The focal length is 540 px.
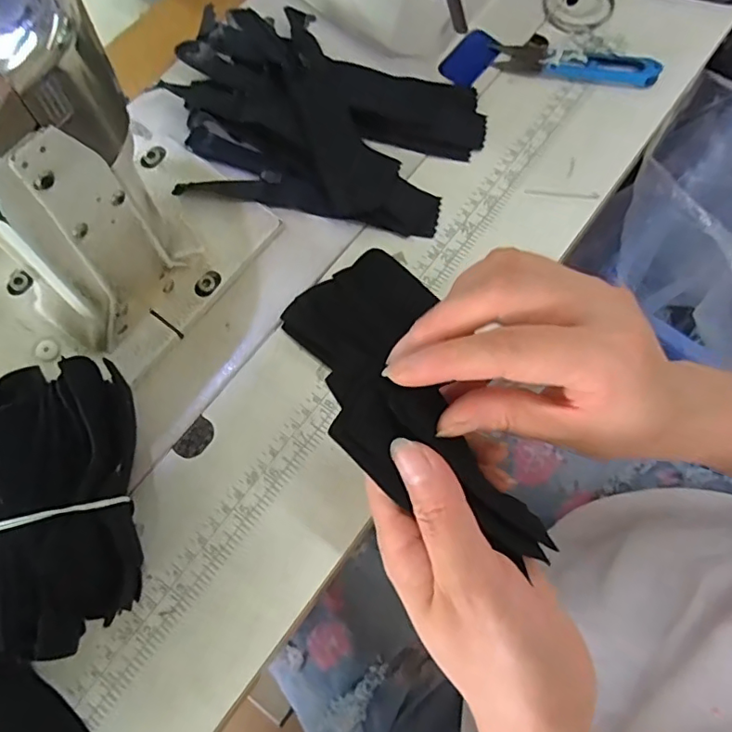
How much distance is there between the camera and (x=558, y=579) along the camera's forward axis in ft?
1.29

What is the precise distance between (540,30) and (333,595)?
46.5 centimetres

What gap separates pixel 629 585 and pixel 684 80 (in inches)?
13.75

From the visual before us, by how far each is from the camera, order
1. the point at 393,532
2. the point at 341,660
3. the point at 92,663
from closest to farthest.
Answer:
the point at 393,532, the point at 92,663, the point at 341,660

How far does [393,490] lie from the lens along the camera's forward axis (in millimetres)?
213

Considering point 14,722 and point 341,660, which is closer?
point 14,722

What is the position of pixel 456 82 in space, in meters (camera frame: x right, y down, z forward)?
(0.065, -0.204, 0.395)

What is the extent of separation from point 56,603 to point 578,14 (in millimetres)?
510

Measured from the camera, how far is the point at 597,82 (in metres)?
0.40

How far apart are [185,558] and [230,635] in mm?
46

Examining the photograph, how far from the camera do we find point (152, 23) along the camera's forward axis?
37.9cm

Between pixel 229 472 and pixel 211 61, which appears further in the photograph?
pixel 211 61

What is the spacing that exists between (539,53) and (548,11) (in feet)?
0.15

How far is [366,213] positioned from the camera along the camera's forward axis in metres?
0.35

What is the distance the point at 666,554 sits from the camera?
362mm

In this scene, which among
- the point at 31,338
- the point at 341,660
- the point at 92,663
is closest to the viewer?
the point at 92,663

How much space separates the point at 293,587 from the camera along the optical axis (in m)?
0.28

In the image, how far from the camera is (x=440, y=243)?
1.146 ft

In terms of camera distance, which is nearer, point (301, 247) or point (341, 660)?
point (301, 247)

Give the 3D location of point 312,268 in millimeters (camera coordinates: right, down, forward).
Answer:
(-35, -62, 344)

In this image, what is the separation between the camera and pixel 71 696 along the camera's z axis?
0.26 meters

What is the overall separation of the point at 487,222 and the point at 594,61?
0.15 meters

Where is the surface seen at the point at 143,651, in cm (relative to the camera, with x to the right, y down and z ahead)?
(-11.4, 14.6, 26.6)
